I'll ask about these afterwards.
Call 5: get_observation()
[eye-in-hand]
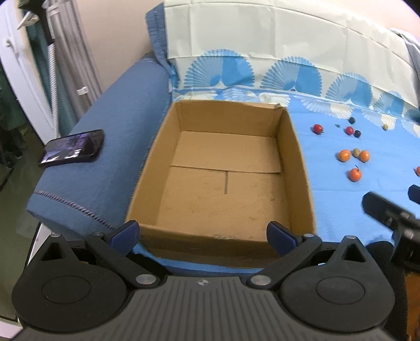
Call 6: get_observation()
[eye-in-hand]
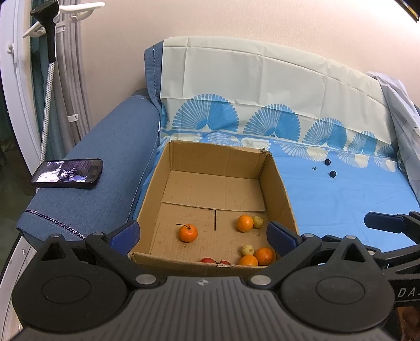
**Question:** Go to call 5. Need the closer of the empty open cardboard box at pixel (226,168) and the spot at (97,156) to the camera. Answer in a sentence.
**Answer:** Between the empty open cardboard box at pixel (226,168) and the spot at (97,156), the one that comes first in depth is the spot at (97,156).

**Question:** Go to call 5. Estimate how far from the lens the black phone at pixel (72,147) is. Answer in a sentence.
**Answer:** From where the picture was taken, the black phone at pixel (72,147) is about 318 mm away.

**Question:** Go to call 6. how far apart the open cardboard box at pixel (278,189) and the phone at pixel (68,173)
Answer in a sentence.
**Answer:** The distance from the open cardboard box at pixel (278,189) to the phone at pixel (68,173) is 452 mm.

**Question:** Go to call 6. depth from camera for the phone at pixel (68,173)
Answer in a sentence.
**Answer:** The camera sees the phone at pixel (68,173) at a depth of 309 mm.

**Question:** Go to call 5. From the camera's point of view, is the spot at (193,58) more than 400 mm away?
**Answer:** yes

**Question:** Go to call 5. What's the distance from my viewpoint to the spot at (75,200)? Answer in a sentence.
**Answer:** The camera sees the spot at (75,200) at a depth of 269 mm.

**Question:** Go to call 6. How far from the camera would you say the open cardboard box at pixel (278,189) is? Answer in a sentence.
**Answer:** The range from the camera to the open cardboard box at pixel (278,189) is 429 mm.

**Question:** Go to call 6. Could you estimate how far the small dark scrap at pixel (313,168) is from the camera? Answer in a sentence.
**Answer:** From the lens, the small dark scrap at pixel (313,168) is about 686 mm away.

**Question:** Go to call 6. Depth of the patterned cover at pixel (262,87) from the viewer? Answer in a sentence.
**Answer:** Measured from the camera, the patterned cover at pixel (262,87) is 712 mm away.

